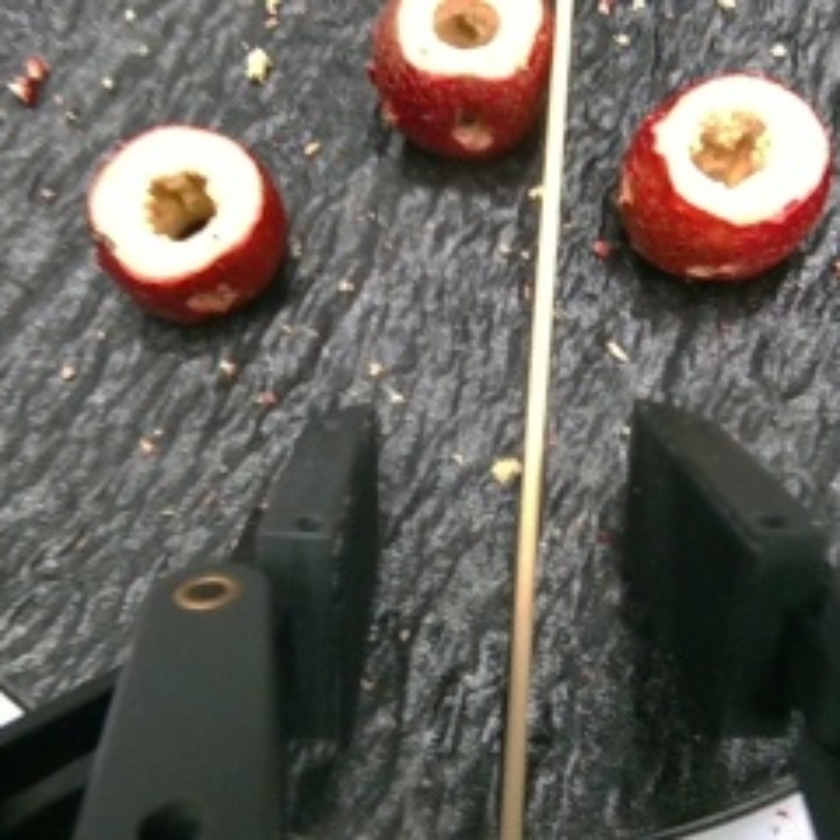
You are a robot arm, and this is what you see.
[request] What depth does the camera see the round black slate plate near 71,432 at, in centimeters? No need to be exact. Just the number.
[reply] 12
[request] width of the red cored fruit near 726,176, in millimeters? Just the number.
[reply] 30
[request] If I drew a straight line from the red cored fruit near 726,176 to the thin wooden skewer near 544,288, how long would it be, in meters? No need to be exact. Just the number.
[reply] 0.03
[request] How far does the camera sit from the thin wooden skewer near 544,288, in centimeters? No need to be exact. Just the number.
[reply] 13
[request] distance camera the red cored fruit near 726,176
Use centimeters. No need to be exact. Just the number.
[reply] 12
